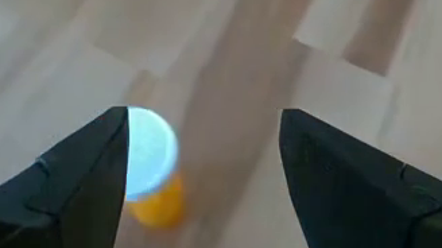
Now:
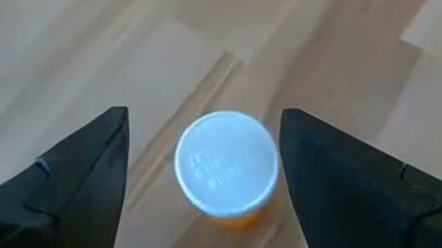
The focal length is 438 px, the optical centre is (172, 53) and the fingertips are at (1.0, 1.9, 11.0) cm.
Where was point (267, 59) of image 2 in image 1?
[179, 72]
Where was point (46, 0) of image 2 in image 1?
out of view
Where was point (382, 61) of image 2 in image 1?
[278, 60]
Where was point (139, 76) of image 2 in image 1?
[64, 101]
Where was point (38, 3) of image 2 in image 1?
out of view
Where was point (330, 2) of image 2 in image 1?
[231, 15]
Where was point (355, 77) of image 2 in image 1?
[256, 77]
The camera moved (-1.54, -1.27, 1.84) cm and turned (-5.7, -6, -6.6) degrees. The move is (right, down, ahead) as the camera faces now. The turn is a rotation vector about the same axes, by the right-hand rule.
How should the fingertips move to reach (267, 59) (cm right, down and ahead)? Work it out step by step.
Same point in image 1: (179, 72)
Lens distortion: small
Without the rotation = (179, 72) rotated by (5.7, 6, 6.6) degrees = (225, 32)
Disparity in x = 225 - 267 = -42 px
Pixels from centre = 225 - 172 = 53 px
Depth = (focal length × move right - pixels from centre × move ahead) / disparity = (438 × (-1.54) - 53 × 1.84) / (-42) = (-674.52 - 97.52) / (-42) = -772.04 / (-42) = 18.4 cm
Right of the camera = (x - centre x) × depth / focal length = (267 - 172) × 18.4 / 438 = 4.0 cm
Down from the camera = (y - centre y) × depth / focal length = (59 - 53) × 18.4 / 438 = 0.3 cm
Offset = (right, down, depth) - fingertips = (4.0, 0.3, 18.4) - (1.0, 1.9, 11.0) = (3.0, -1.6, 7.4) cm
Between the fingers? no
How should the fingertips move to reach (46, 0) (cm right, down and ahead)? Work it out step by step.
Same point in image 1: out of view, so can't triangulate
Depth ≈ 21.6 cm
Right of the camera = (x - centre x) × depth / focal length = (46 - 172) × 21.6 / 438 = -6.2 cm
Down from the camera = (y - centre y) × depth / focal length = (0 - 53) × 21.6 / 438 = -2.6 cm
Offset = (right, down, depth) - fingertips = (-6.2, -2.6, 21.6) - (1.0, 1.9, 11.0) = (-7.2, -4.5, 10.6) cm
Between the fingers? no
